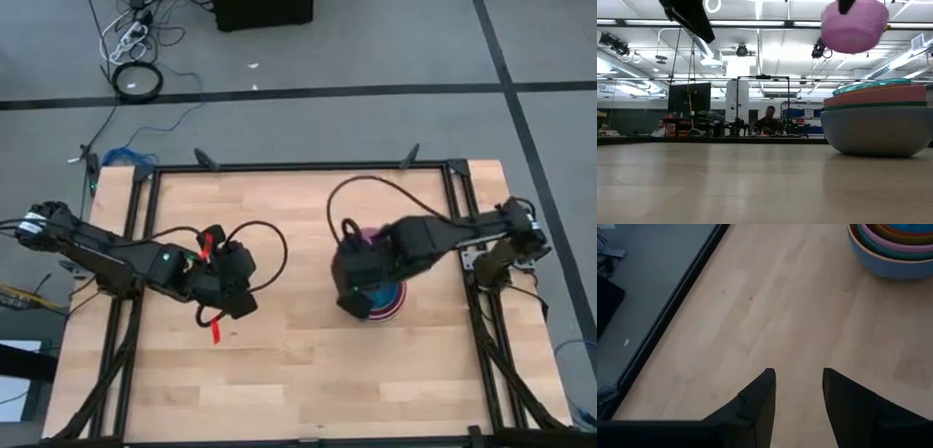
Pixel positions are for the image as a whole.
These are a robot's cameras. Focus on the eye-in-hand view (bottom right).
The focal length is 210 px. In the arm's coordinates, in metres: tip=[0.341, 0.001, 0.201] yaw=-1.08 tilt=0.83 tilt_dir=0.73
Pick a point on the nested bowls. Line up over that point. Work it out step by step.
Nested bowls: at (915, 241)
Where the gripper would land: (828, 418)
Error right in the image ≈ 0.131 m
Error up in the image ≈ 0.187 m
Image right, in the arm's axes = (cos(yaw), sin(yaw)) = (cos(-1.08), sin(-1.08)) = (0.471, -0.882)
Image up, in the arm's axes = (-sin(yaw), cos(yaw)) = (0.882, 0.471)
Move = error right * image right + error up * image up = 0.131 * (0.471, -0.882) + 0.187 * (0.882, 0.471) = (0.227, -0.027) m
Goal = tip + move = (0.341, 0.001) + (0.227, -0.027) = (0.568, -0.026) m
Length of the move = sqrt(0.227^2 + (-0.027)^2) = 0.229 m
Already lined up (within 0.02 m)? 0.229 >= 0.02, so no
